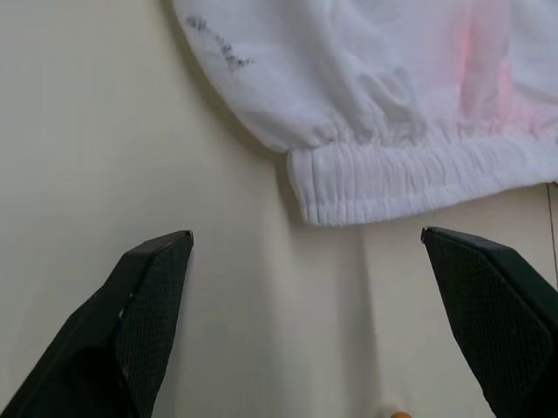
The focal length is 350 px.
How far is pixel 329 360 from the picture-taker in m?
0.126

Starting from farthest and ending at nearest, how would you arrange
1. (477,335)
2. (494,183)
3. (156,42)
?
1. (494,183)
2. (156,42)
3. (477,335)

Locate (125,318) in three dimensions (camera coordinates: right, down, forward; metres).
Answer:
(-0.027, 0.020, 0.061)

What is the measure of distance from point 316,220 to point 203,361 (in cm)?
5.8

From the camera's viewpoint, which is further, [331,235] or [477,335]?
[331,235]

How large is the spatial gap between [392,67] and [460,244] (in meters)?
0.070

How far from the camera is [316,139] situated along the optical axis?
4.34 inches

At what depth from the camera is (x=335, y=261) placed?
0.420 feet

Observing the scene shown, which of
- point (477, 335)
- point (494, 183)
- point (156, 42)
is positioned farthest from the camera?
point (494, 183)

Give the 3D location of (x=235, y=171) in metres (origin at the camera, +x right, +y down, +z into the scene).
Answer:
(-0.013, -0.012, 0.113)

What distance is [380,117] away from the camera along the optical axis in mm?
117

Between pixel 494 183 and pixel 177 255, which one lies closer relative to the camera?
pixel 177 255

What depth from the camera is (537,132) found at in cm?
17.6

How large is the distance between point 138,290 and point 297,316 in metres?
0.069

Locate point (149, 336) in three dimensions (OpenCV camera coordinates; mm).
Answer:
(-25, 26, 69)

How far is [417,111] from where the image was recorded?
12.4 centimetres

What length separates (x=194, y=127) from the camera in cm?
10.8

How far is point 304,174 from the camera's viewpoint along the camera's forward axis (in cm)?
11.4

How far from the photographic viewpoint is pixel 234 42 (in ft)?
0.327

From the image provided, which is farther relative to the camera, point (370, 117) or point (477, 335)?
point (370, 117)

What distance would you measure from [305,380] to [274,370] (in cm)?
1.4

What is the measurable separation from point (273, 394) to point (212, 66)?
0.352ft

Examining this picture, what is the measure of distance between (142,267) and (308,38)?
0.083 meters
